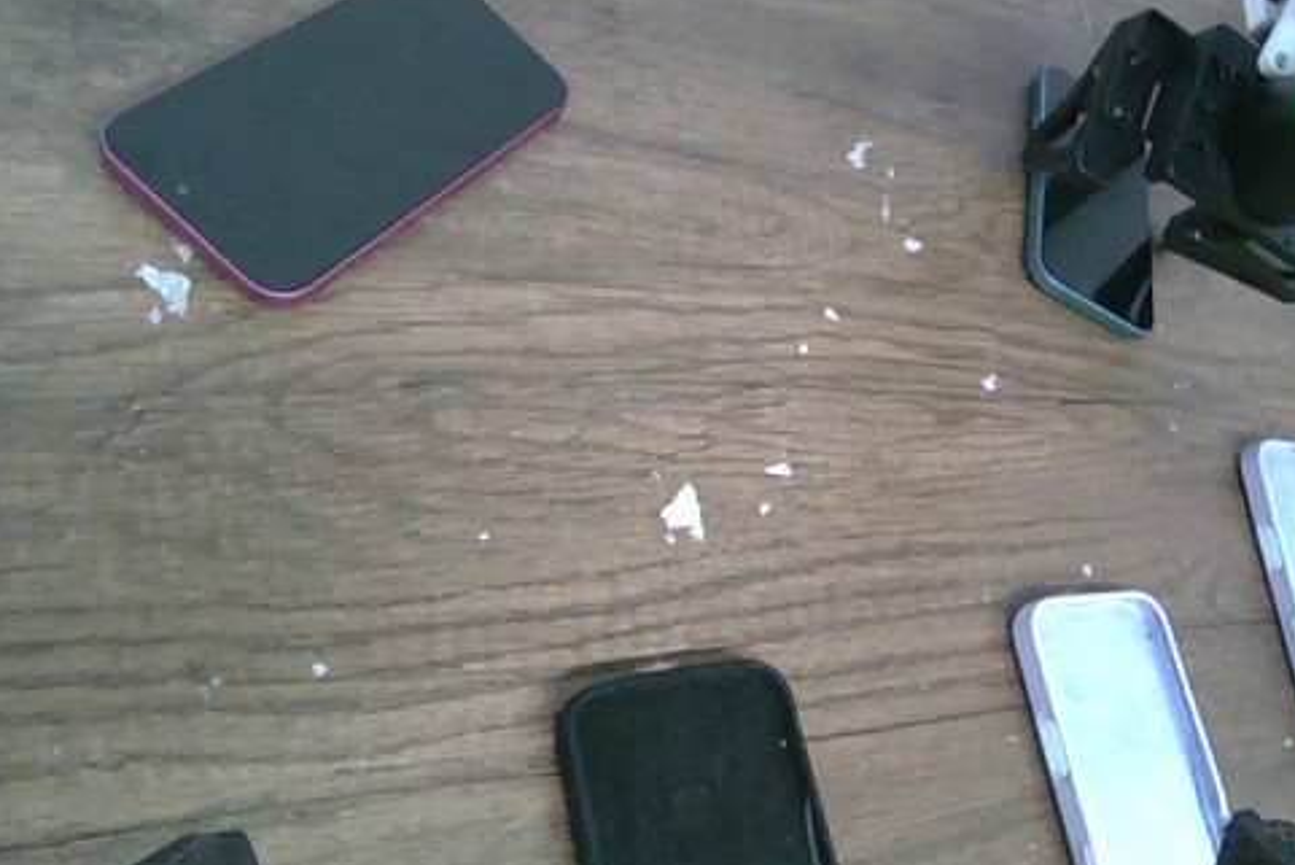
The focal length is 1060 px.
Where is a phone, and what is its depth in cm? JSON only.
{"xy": [294, 152], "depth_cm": 31.7}
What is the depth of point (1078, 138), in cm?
42.2
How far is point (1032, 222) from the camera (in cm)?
47.9
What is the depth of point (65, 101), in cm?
29.8
